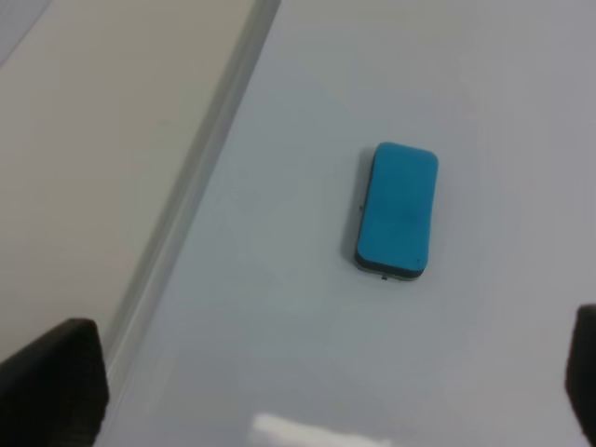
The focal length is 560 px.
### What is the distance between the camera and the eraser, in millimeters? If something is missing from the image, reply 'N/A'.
Its depth is about 394 mm.

